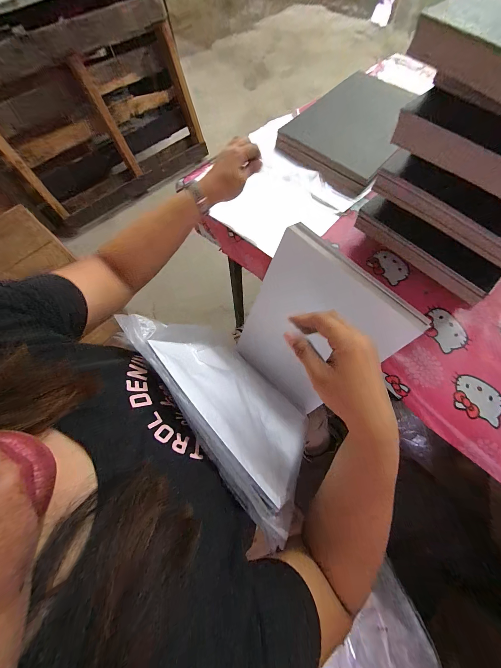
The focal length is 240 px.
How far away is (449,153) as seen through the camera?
0.323m

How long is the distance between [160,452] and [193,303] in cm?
111.6

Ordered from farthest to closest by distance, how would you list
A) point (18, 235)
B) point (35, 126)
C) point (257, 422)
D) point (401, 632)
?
point (35, 126), point (18, 235), point (401, 632), point (257, 422)

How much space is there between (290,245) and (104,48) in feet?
5.250

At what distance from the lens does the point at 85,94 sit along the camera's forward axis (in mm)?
1183

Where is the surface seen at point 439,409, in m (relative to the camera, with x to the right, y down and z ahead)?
(0.303, 0.121, 0.384)

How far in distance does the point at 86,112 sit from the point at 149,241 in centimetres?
142.8

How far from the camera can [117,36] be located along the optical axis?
1130 mm

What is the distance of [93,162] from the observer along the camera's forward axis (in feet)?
4.532

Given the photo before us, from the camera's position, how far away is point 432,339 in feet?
1.401

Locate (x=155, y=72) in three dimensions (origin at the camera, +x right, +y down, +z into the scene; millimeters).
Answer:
(-505, -1399, 1282)

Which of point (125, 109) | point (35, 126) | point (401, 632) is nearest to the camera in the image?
point (401, 632)

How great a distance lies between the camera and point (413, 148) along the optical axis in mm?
343

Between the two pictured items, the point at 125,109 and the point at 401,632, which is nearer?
the point at 401,632

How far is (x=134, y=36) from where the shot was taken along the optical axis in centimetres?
115.0

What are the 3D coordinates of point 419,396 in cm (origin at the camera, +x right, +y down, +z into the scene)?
(27.7, 10.3, 39.3)

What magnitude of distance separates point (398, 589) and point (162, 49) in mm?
2320

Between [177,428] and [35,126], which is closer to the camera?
[177,428]

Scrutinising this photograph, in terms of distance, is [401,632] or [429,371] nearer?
[429,371]

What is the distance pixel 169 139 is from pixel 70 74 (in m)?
0.551

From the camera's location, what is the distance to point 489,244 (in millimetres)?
358

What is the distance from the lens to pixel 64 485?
0.575 feet

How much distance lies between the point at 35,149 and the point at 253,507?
1.729 metres
